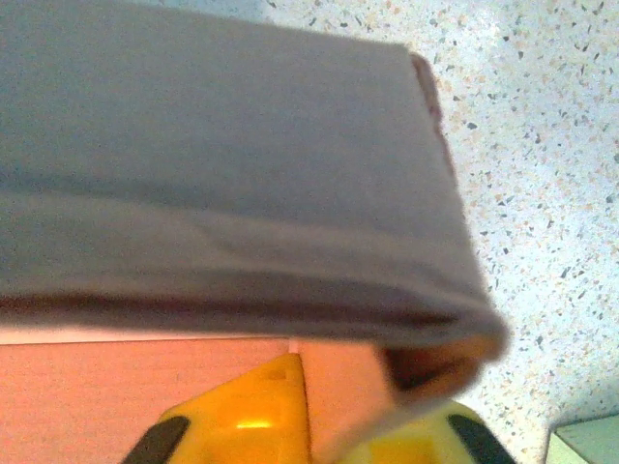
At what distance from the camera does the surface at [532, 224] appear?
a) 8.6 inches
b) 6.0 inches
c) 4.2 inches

b)

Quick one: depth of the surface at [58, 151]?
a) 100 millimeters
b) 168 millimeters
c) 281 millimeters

a)

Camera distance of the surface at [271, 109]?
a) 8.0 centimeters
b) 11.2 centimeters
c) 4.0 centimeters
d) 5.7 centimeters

b)

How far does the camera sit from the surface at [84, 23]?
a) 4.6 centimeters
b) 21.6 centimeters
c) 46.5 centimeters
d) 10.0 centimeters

d)

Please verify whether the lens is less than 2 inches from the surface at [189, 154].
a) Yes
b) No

b)

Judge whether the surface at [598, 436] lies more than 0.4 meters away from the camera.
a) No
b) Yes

a)

